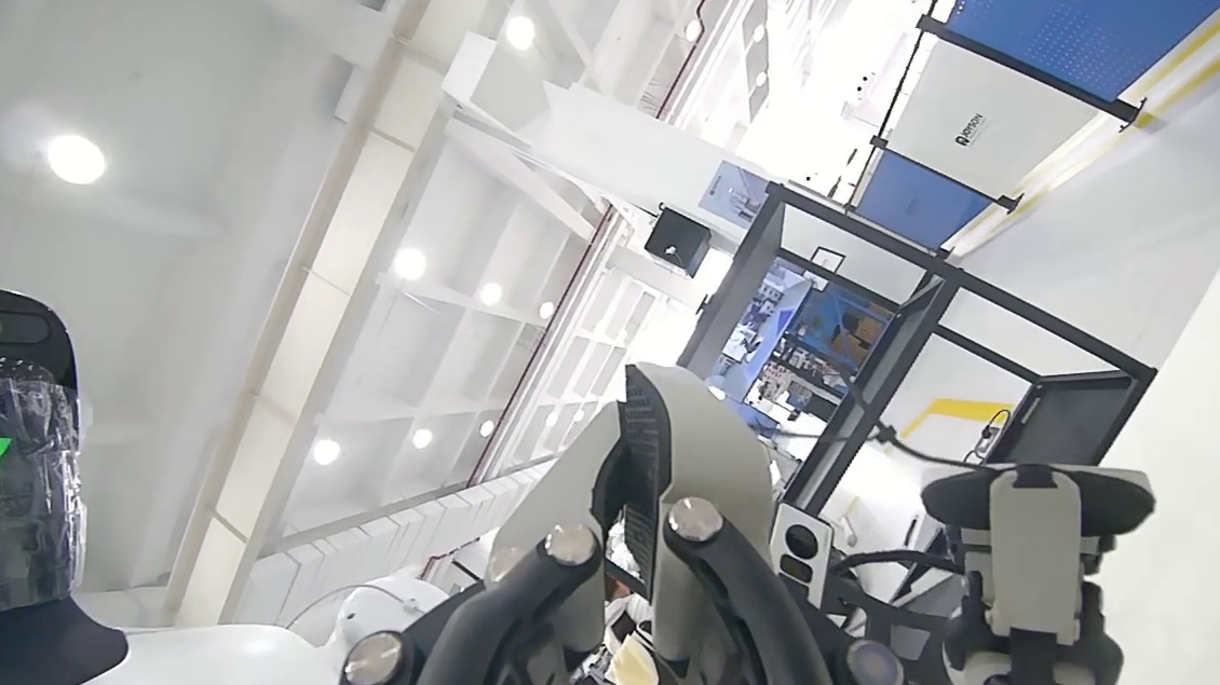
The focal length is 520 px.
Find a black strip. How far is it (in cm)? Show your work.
Position in the image: (1126, 112)
Edges: (920, 19), (1136, 117)
Span in the image = √((1136 - 920)² + (117 - 19)²) = 237 px
True span ≈ 98.7 cm
Distance = focal length · true span / span in the image = 520 · 98.7 / 237 = 216.6 cm
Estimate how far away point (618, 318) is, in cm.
523.1
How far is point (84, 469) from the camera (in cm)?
204.9
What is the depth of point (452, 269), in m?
3.40
